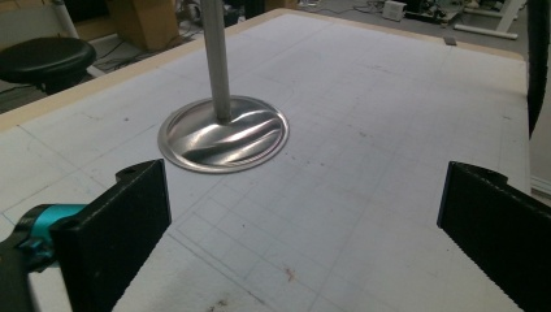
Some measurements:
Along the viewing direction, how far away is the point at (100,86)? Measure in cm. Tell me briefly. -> The point at (100,86) has a depth from the camera of 40.5 cm.
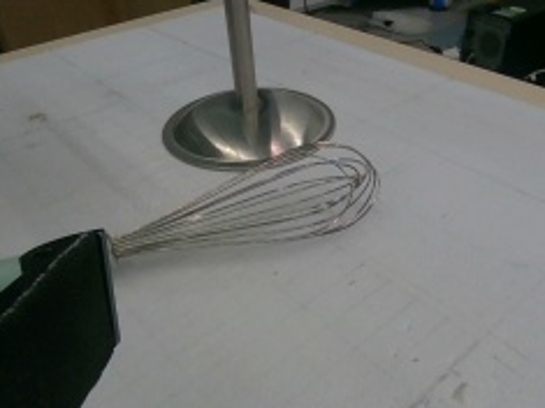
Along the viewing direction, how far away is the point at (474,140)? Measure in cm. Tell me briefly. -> The point at (474,140) has a depth from the camera of 39.7 cm.
